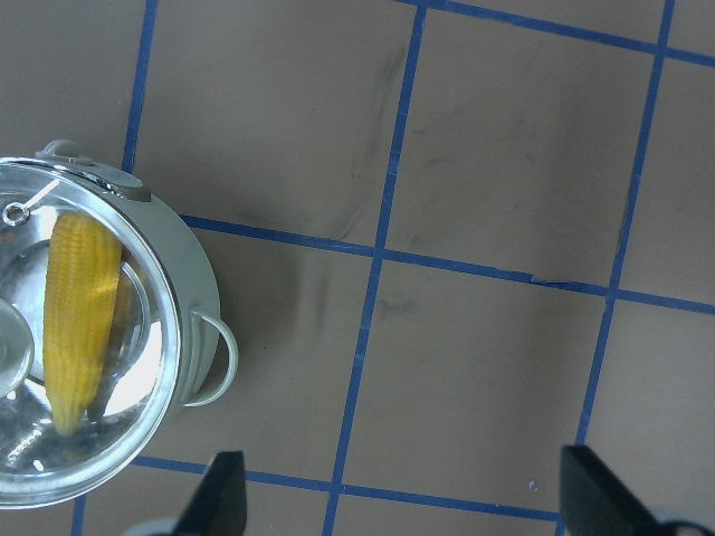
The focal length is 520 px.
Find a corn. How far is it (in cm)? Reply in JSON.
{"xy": [85, 251], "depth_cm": 39.0}
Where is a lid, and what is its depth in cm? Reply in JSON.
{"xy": [107, 371], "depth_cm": 41.6}
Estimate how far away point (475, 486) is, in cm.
52.4
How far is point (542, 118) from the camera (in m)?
0.495
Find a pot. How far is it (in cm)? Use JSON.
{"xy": [168, 326], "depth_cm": 36.8}
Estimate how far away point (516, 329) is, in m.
0.512
